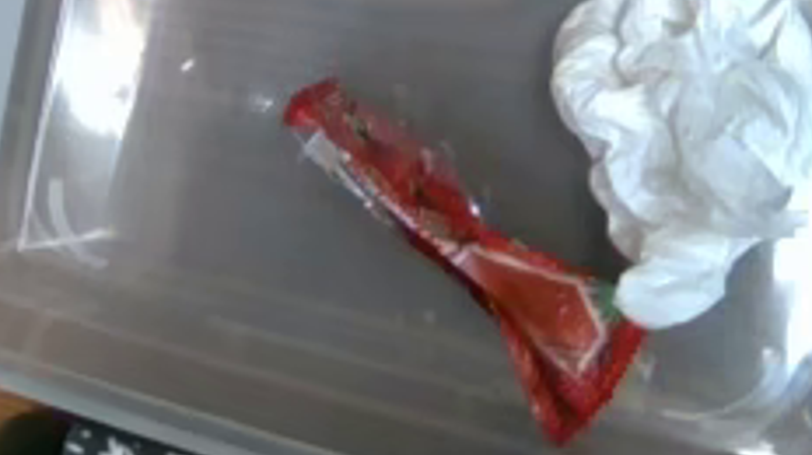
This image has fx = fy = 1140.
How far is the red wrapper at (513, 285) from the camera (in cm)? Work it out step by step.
True size ≈ 12.1 cm
Opposite edges: (360, 105), (609, 398)
Size in pixels = √((609 − 360)² + (398 − 105)²) = 385 px
Distance = focal length × true size / size in pixels = 1140 × 12.1 / 385 = 35.8 cm
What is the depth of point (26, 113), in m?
0.42
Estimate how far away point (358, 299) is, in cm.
39.9
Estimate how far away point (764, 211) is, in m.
0.31
